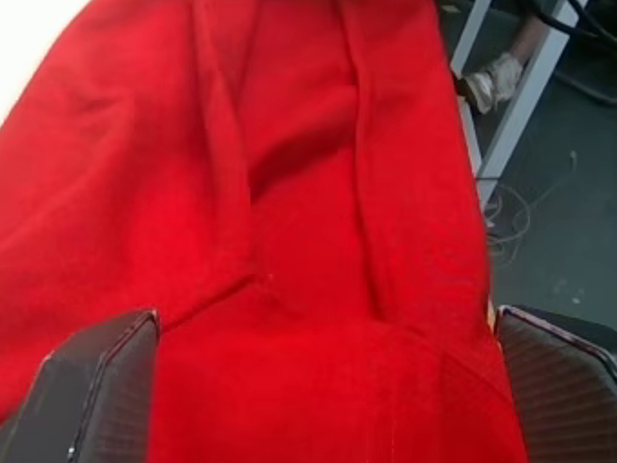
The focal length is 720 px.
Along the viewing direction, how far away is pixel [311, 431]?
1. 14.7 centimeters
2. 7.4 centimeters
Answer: 1.
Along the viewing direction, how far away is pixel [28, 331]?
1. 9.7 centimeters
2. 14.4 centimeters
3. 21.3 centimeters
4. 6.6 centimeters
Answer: 2.
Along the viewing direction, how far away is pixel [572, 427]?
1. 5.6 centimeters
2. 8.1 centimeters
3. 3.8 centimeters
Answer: 2.
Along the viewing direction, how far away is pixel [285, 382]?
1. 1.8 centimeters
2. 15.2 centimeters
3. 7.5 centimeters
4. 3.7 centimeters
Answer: 2.
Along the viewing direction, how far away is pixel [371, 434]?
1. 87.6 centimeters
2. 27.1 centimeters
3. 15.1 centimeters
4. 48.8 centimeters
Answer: 3.
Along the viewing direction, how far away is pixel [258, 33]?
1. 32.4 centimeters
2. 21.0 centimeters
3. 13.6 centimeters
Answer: 1.
